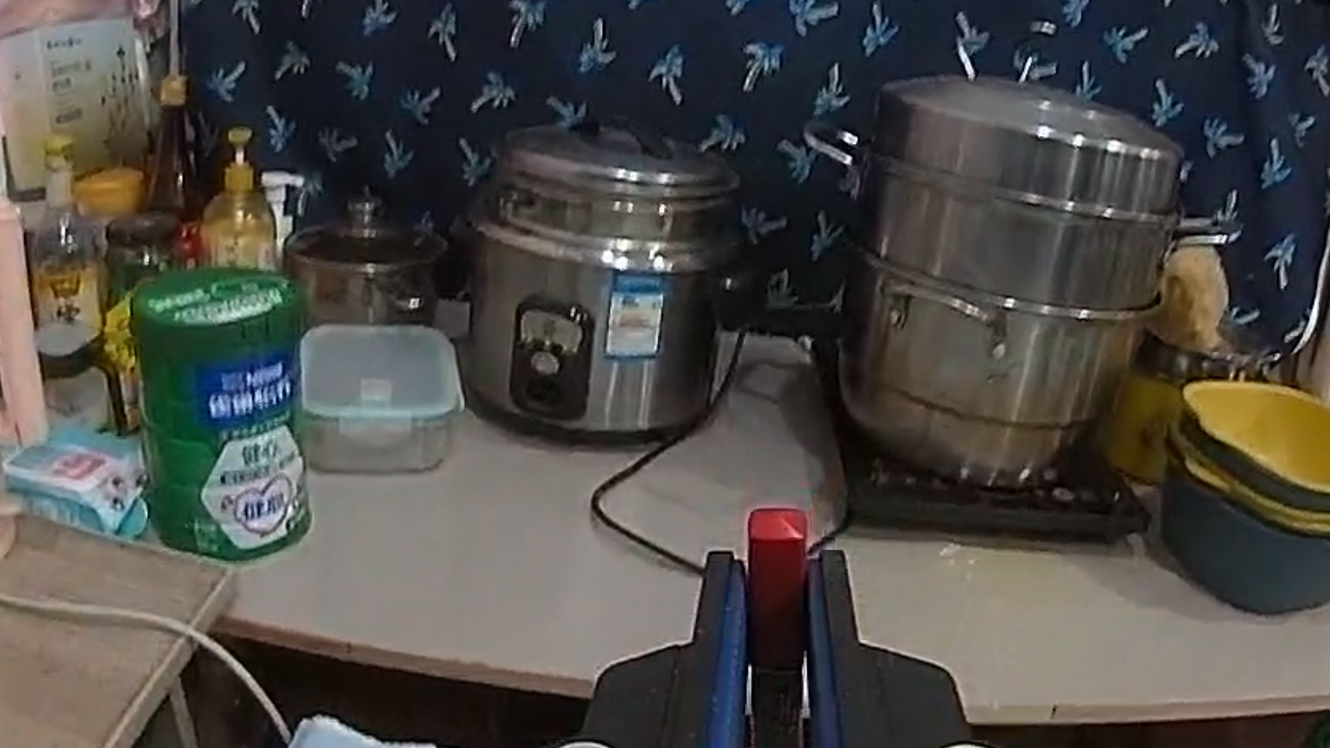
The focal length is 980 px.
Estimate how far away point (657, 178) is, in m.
0.82
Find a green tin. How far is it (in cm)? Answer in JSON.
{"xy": [221, 414], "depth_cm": 56.5}
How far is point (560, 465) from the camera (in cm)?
83.2
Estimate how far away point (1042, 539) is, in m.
0.83
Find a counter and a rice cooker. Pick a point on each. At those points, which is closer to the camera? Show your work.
Counter: pixel (519, 580), depth ≈ 66.2 cm
Rice cooker: pixel (598, 295), depth ≈ 81.4 cm
Compare the depths: 66.2 < 81.4
Closer to the camera: counter
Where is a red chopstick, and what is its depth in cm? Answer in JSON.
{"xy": [775, 691], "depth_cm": 11.8}
